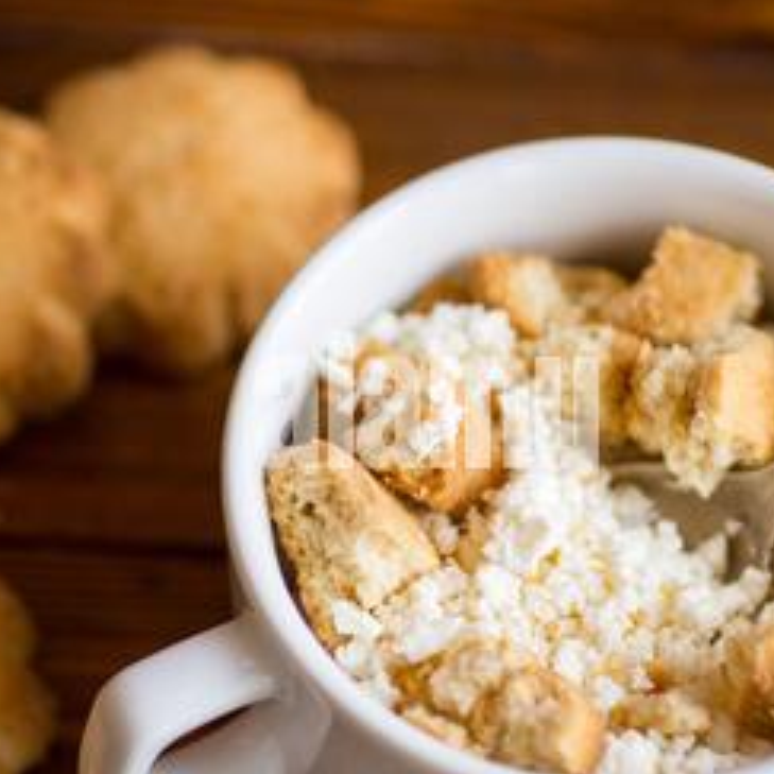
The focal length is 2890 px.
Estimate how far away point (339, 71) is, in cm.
56.0
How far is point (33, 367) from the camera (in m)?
0.523
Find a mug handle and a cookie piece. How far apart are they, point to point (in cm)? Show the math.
Mug handle: at (176, 711), depth ≈ 42.4 cm
Cookie piece: at (205, 192), depth ≈ 54.0 cm
Difference across the image ≈ 8.7 cm
Depth difference = 54.0 − 42.4 = 11.6 cm
Distance = √(difference across the image² + depth difference²) = √(8.7² + 11.6²) = 14.5 cm
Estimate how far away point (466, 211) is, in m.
0.477
